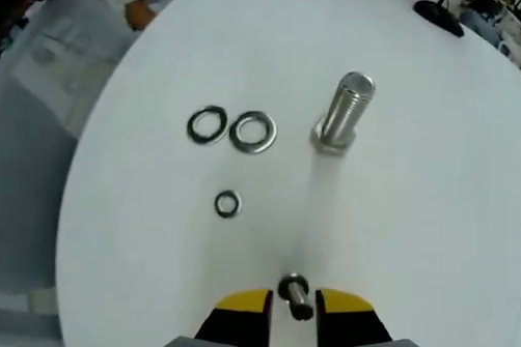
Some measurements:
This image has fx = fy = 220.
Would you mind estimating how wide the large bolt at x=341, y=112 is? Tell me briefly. The width across the large bolt at x=341, y=112 works out to 18 mm.
